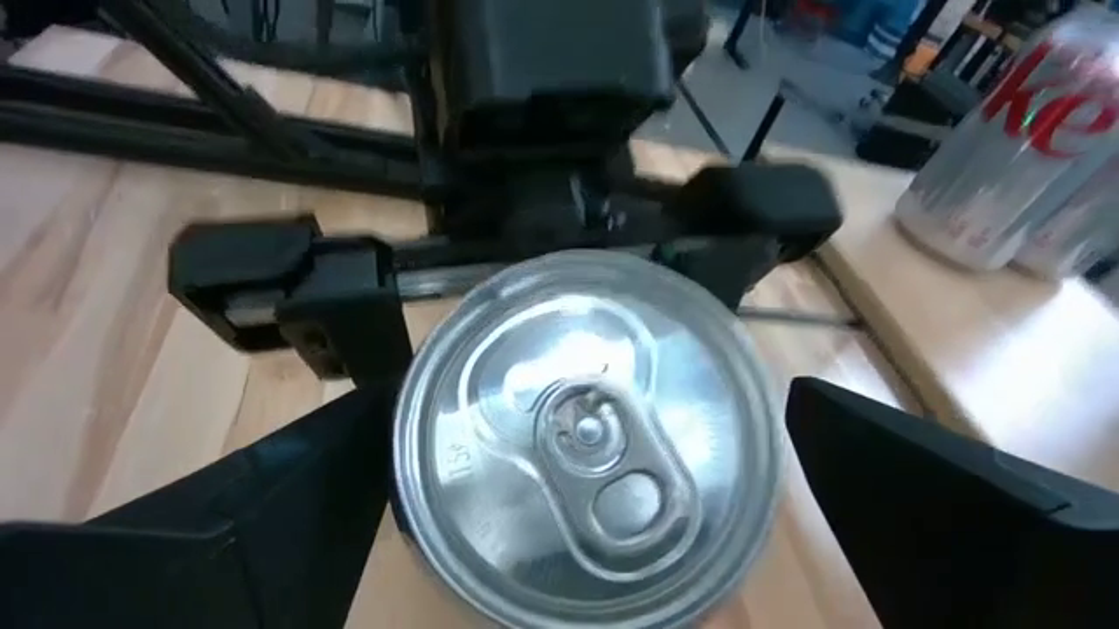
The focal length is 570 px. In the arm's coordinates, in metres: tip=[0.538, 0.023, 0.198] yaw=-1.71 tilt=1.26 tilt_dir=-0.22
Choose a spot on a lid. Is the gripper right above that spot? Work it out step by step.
Lid: at (588, 430)
Where the gripper would land: (610, 404)
Offset right in the image ≈ -0.011 m
Offset up in the image ≈ -0.022 m
Image right, in the arm's axes = (cos(yaw), sin(yaw)) = (cos(-1.71), sin(-1.71)) = (-0.139, -0.990)
Image up, in the arm's axes = (-sin(yaw), cos(yaw)) = (0.990, -0.139)
Move = offset right * image right + offset up * image up = -0.011 * (-0.139, -0.990) + (-0.022) * (0.990, -0.139) = (-0.020, 0.014) m
Goal = tip + move = (0.538, 0.023) + (-0.020, 0.014) = (0.518, 0.037) m
Distance to move = sqrt((-0.020)^2 + 0.014^2) = 0.024 m
Lined up (within 0.02 m)? 0.024 >= 0.02, so no
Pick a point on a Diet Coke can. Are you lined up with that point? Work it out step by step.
Diet Coke can: at (1027, 147)
Where the gripper would land: (610, 404)
Offset right in the image ≈ 0.209 m
Offset up in the image ≈ 0.180 m
Image right, in the arm's axes = (cos(yaw), sin(yaw)) = (cos(-1.71), sin(-1.71)) = (-0.139, -0.990)
Image up, in the arm's axes = (-sin(yaw), cos(yaw)) = (0.990, -0.139)
Move = offset right * image right + offset up * image up = 0.209 * (-0.139, -0.990) + 0.180 * (0.990, -0.139) = (0.149, -0.232) m
Goal = tip + move = (0.538, 0.023) + (0.149, -0.232) = (0.687, -0.209) m
Distance to move = sqrt(0.149^2 + (-0.232)^2) = 0.276 m
Lined up (within 0.02 m)? 0.276 >= 0.02, so no
